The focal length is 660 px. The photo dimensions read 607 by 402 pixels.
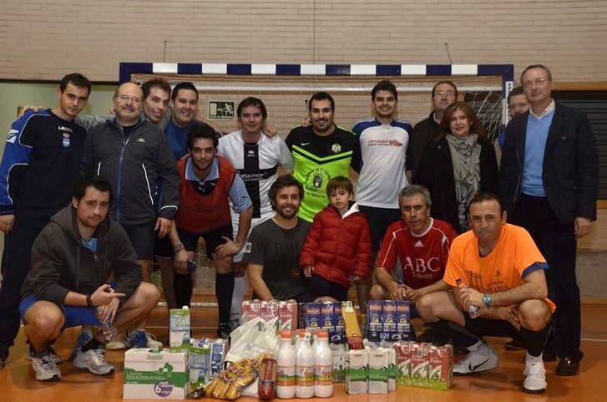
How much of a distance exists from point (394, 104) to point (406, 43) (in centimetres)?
333

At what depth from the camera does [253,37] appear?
9.26 metres

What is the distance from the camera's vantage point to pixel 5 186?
16.6 ft

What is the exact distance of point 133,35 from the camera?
9.27 m

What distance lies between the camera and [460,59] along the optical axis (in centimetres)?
919

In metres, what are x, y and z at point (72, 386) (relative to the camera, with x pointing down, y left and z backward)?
(1.27, 1.58, -4.52)

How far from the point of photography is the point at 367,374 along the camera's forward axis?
442 centimetres

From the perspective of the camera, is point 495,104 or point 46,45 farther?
point 46,45

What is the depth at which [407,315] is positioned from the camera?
500 centimetres

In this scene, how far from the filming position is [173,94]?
20.0 ft

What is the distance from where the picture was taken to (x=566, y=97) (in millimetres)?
9322

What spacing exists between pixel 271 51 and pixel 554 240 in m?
5.36

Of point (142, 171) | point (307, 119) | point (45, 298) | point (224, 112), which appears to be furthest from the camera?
point (224, 112)

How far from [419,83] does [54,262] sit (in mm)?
4654

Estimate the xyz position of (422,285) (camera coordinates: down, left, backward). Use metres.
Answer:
(0.70, -0.99, -5.50)

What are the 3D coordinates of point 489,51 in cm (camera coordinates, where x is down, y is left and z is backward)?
(-208, -259, -917)

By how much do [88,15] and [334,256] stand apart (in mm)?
5760

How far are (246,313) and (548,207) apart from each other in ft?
8.08

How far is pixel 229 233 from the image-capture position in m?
6.02

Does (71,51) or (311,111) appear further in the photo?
(71,51)

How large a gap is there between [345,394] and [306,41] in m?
6.00

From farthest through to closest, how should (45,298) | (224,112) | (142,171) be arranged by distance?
(224,112), (142,171), (45,298)
